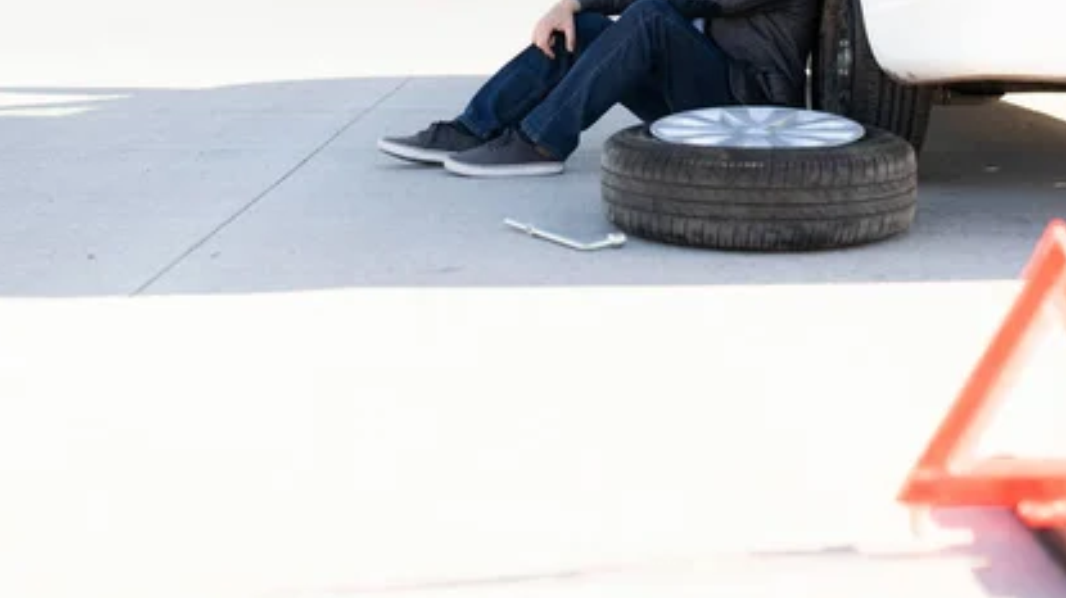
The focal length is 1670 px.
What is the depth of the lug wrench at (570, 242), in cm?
468.8
